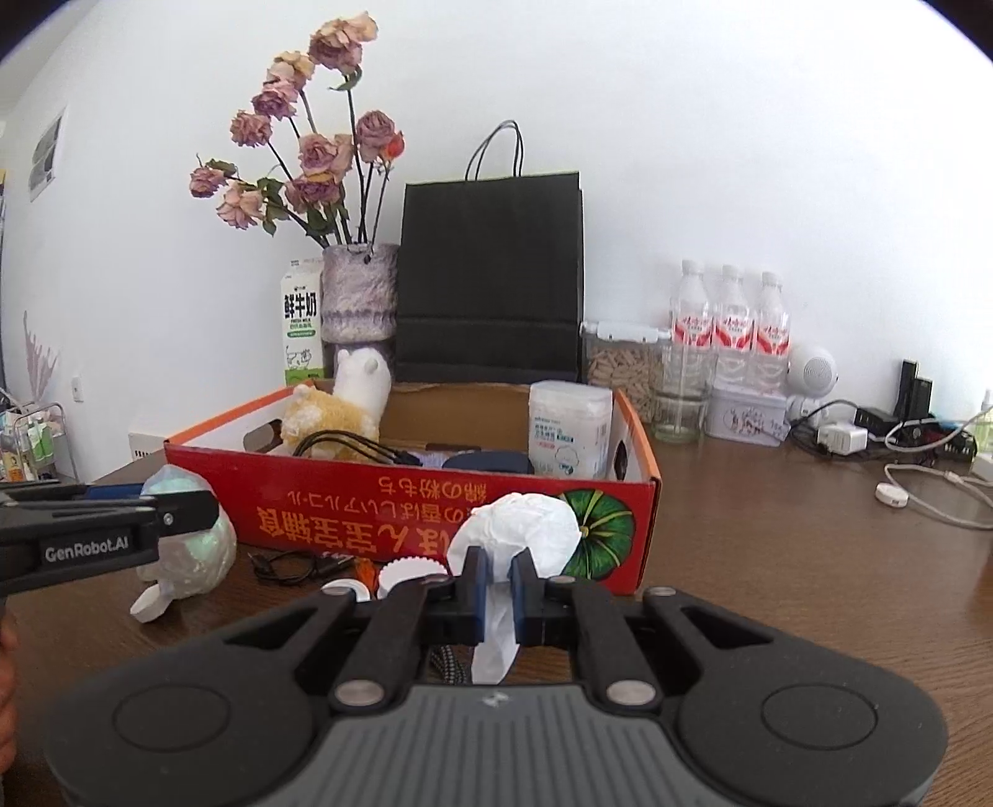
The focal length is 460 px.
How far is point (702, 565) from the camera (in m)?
0.271
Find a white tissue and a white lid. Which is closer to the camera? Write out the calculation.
White tissue: pixel (535, 522), depth ≈ 14.6 cm
White lid: pixel (594, 401), depth ≈ 34.8 cm
Comparison: 14.6 < 34.8
Answer: white tissue
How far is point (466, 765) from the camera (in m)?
0.042
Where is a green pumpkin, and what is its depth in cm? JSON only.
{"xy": [605, 519], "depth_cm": 22.8}
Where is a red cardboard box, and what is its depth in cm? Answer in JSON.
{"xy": [280, 503], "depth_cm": 25.8}
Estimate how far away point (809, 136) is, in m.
0.469
